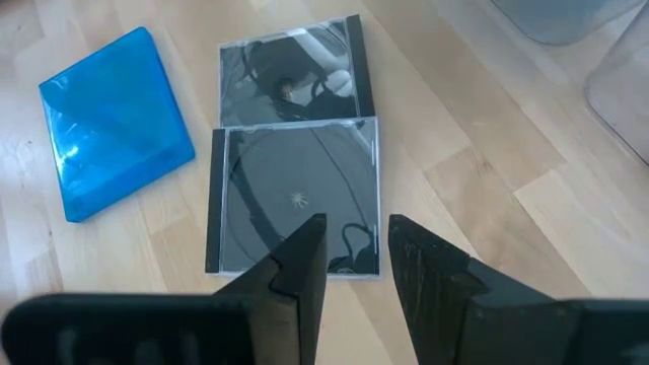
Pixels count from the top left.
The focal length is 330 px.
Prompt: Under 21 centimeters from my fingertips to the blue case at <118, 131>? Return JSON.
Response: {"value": false}

